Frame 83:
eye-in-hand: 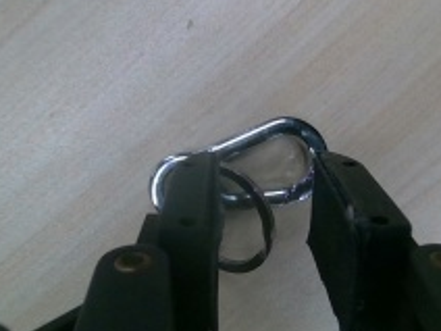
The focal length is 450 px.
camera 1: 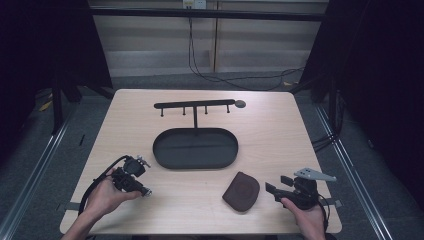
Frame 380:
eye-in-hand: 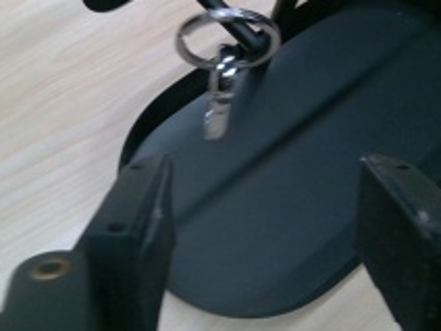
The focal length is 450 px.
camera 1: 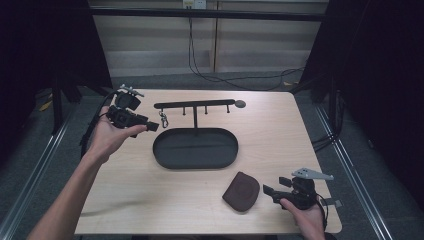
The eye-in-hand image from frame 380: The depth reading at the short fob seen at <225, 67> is 0.140 meters.
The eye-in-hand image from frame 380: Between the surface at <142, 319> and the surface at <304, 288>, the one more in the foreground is the surface at <142, 319>.
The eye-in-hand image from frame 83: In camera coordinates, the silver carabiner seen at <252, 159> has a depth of 0.126 meters.
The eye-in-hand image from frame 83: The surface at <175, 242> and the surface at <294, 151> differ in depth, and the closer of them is the surface at <175, 242>.
